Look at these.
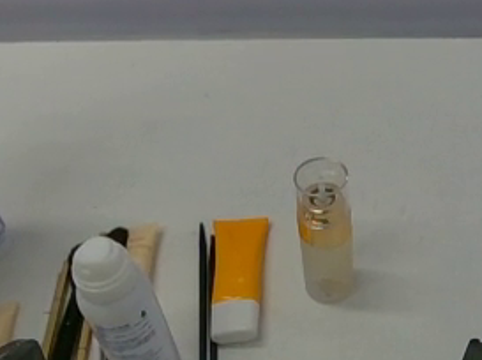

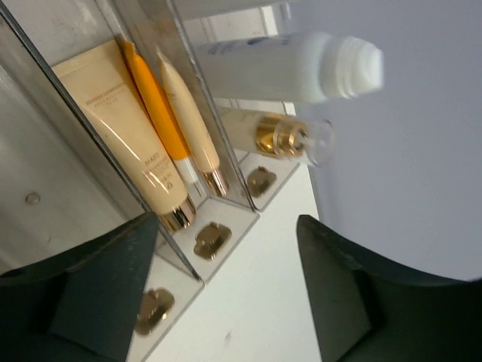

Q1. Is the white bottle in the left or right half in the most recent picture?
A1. right

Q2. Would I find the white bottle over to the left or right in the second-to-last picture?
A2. left

